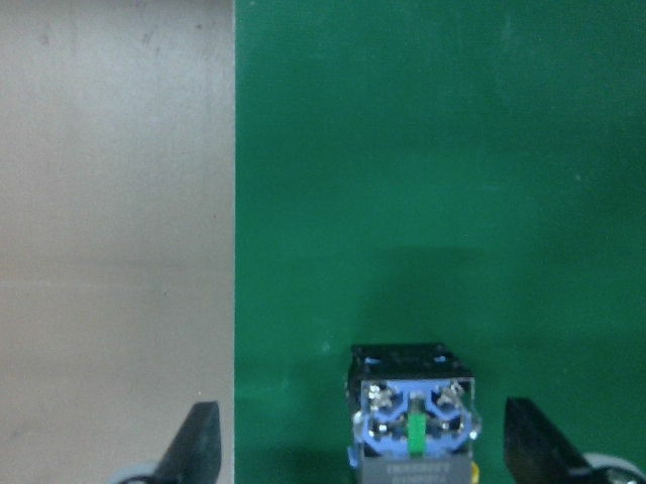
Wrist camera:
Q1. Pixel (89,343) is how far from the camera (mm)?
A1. 219 mm

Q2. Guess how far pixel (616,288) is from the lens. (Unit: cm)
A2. 15.5 cm

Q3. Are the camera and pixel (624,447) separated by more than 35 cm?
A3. no

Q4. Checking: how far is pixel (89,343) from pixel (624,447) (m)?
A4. 0.225 m

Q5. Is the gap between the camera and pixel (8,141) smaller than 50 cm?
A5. yes

